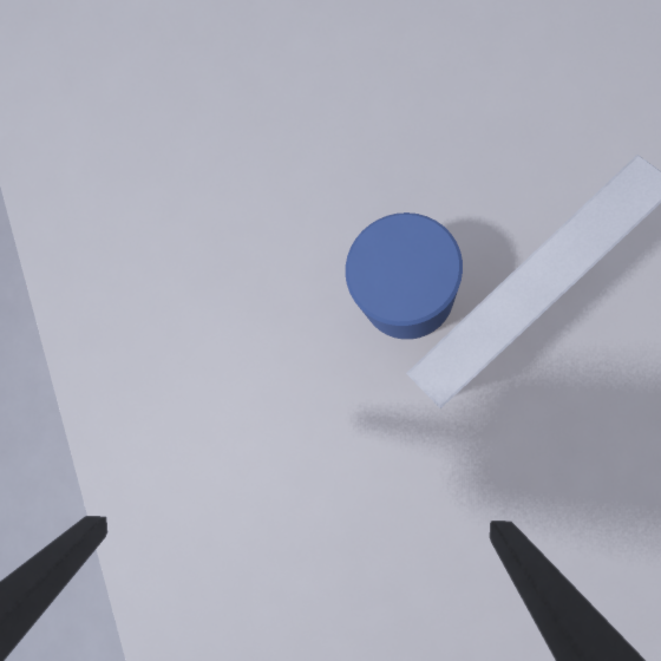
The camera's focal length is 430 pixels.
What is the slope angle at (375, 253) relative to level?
0°.
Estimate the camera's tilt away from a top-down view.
14°.
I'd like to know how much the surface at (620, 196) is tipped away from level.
0°.
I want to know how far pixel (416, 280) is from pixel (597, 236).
0.06 m.
